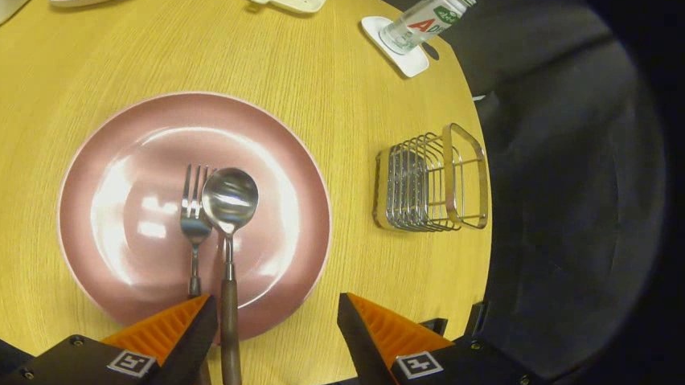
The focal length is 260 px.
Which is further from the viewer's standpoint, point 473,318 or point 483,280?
point 483,280

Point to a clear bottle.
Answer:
(428, 21)

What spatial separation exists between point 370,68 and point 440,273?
34.3cm

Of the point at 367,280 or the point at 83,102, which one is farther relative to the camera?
the point at 367,280

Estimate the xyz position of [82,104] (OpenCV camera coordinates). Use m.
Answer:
(-0.210, -0.091, 0.126)

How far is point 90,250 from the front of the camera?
0.113 meters

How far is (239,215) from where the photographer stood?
6.42 inches

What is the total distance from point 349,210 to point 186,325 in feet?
0.648

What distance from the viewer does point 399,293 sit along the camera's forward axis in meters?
0.290

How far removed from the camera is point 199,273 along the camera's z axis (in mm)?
163

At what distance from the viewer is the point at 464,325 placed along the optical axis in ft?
1.256

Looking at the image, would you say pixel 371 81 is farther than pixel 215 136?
Yes

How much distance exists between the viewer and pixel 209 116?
18.0 cm

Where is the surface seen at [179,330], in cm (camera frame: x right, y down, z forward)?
(-6.6, 7.0, 8.3)

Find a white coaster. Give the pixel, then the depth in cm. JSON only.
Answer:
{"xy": [410, 59], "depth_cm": 40.9}

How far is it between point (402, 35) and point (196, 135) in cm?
37.3

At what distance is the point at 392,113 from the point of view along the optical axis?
343mm

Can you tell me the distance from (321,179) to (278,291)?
0.351 ft

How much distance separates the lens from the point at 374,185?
0.959 feet
